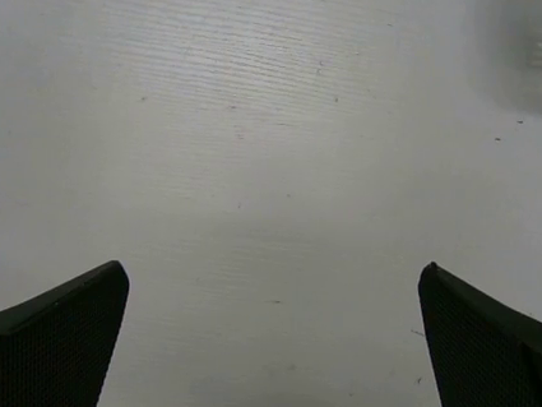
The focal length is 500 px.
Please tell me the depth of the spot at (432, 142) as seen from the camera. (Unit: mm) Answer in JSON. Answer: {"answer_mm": 373}
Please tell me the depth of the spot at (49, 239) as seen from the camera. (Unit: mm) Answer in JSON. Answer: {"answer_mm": 377}
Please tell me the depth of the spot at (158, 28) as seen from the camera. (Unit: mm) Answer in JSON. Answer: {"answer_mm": 370}
